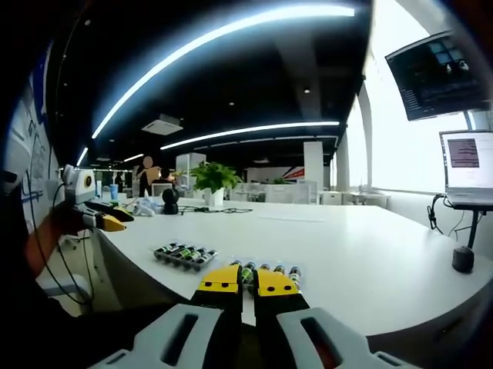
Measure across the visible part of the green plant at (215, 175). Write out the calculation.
Physical span ≈ 28.0 cm
Edge pixels: (197, 180), (234, 170)
Span in pixels = √((234 − 197)² + (180 − 170)²) = 38 px
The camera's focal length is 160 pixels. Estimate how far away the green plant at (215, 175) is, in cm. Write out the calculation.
Depth = focal length × physical span ÷ span in pixels = 160 × 28.0 ÷ 38 = 117.9 cm
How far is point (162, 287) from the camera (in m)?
0.181
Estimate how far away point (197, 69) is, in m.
2.113
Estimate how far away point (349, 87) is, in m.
2.366
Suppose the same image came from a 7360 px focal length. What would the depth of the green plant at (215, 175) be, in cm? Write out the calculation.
Depth = focal length × physical span ÷ span in pixels = 7360 × 28.0 ÷ 38 = 5423.2 cm
